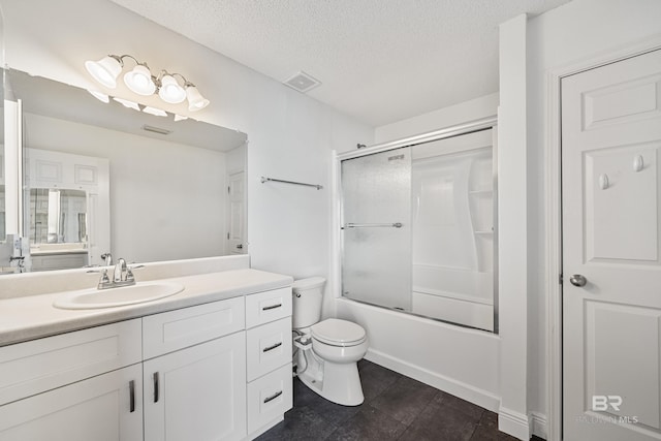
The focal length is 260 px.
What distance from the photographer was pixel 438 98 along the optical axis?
2475 millimetres

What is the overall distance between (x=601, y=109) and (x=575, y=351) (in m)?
1.25

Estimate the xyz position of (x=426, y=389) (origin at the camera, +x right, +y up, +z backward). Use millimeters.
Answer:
(685, -1214, -1881)

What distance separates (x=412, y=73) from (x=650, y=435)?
2452mm

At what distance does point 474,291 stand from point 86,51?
327 cm

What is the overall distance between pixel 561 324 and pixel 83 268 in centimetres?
251

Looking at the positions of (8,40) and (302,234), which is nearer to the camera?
(8,40)

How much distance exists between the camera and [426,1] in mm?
1391

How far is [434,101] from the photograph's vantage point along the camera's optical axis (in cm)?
254

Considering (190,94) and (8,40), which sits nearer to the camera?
(8,40)

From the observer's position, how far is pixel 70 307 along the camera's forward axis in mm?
985

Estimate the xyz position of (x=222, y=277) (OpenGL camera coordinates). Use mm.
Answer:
(-653, -344, -1589)

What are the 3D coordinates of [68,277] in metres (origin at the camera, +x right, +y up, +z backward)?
(-1.27, -0.28, -1.27)

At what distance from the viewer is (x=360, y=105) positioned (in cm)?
261

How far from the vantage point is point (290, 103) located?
2234 mm

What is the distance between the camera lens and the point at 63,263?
128 centimetres

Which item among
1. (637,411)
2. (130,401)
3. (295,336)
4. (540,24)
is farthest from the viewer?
(295,336)

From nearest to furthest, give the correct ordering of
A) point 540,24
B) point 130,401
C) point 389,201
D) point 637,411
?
point 130,401
point 637,411
point 540,24
point 389,201

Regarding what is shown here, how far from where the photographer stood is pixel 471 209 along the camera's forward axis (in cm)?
258

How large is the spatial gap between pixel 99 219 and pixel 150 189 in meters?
0.28

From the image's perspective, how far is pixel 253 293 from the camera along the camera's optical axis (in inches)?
55.1

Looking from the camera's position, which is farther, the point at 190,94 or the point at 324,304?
the point at 324,304

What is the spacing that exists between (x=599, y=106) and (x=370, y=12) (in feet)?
4.21
